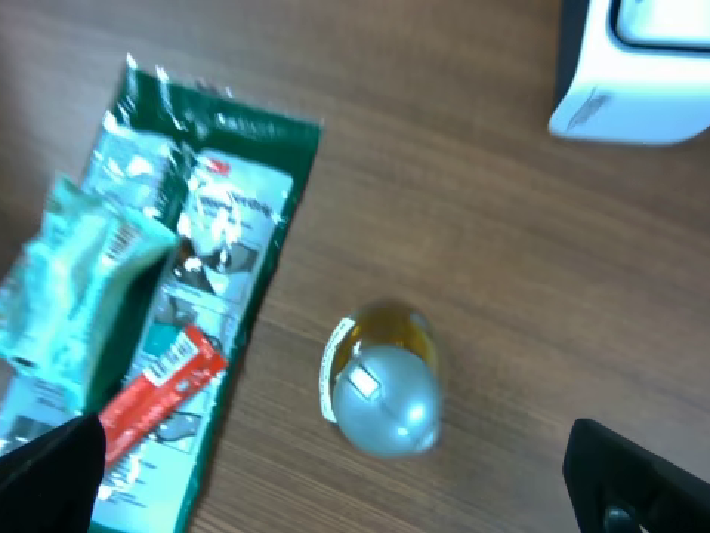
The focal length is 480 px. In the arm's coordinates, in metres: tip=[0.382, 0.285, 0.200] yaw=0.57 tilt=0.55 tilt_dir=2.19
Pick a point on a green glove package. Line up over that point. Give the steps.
Green glove package: pixel (201, 160)
Where the gripper would land: (339, 404)
Error right in the image ≈ -0.092 m
Error up in the image ≈ 0.127 m
Image right, in the arm's axes = (cos(yaw), sin(yaw)) = (cos(0.57), sin(0.57)) = (0.842, 0.540)
Image up, in the arm's axes = (-sin(yaw), cos(yaw)) = (-0.540, 0.842)
Move = error right × image right + error up × image up = -0.092 × (0.842, 0.540) + 0.127 × (-0.540, 0.842) = (-0.146, 0.057) m
Target = tip + move = (0.382, 0.285) + (-0.146, 0.057) = (0.236, 0.342) m
Length of the move = √((-0.146)² + 0.057²) = 0.157 m
Lined up before moving (within 0.02 m)? 0.157 ≥ 0.02, so no
